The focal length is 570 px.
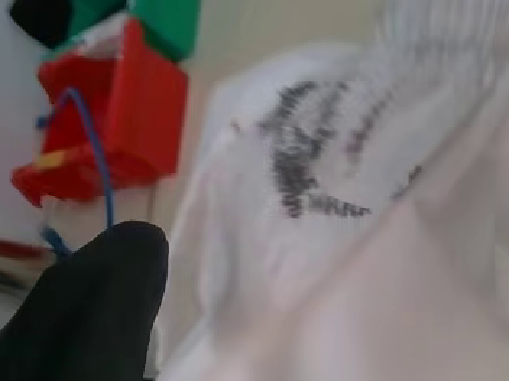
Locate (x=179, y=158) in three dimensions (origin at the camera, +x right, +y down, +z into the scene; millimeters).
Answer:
(-65, -29, 510)

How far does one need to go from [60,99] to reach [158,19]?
0.436 feet

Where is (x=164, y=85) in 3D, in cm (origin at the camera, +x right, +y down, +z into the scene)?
(-7.8, -9.2, 50.8)

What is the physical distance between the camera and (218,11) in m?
0.546

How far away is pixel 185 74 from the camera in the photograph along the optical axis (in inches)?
21.05

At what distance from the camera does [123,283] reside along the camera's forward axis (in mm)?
82

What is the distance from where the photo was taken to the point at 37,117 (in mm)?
626

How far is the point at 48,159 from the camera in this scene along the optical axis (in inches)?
19.39

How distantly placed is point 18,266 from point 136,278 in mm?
504

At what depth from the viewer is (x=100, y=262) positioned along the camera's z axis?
8.1 cm

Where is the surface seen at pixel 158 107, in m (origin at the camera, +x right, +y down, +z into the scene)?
(-0.081, -0.071, 0.496)

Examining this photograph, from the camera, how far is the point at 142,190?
530 mm

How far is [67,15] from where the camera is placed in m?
0.651

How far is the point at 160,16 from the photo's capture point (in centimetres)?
51.8

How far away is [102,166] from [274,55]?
0.536 feet

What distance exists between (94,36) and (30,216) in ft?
0.677
